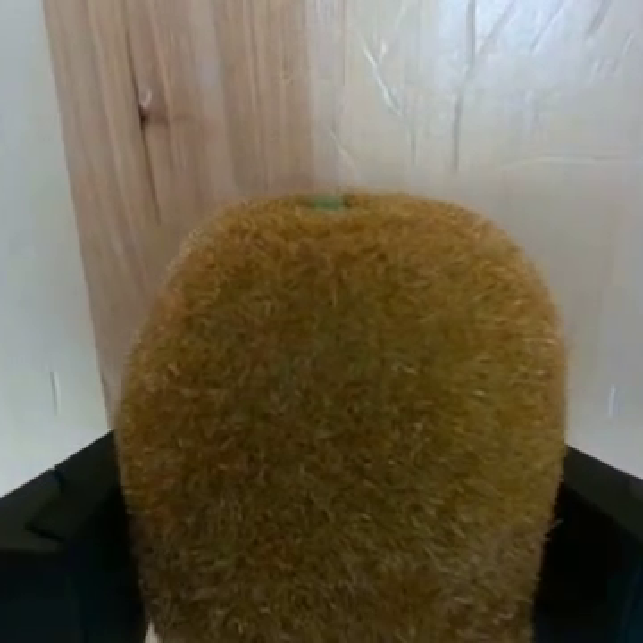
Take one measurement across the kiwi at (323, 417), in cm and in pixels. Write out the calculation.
Physical span ≈ 5.3 cm
Opposite edges: (116, 417), (563, 417)
Apparent span = 563 - 116 = 447 px
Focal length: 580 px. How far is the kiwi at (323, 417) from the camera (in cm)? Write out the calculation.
Distance from the camera = focal length * physical span / apparent span = 580 * 5.3 / 447 = 6.9 cm
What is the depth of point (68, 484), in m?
0.070
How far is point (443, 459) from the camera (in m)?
0.066
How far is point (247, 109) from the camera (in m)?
0.085
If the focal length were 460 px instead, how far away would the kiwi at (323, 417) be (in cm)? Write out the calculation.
Distance from the camera = focal length * physical span / apparent span = 460 * 5.3 / 447 = 5.5 cm
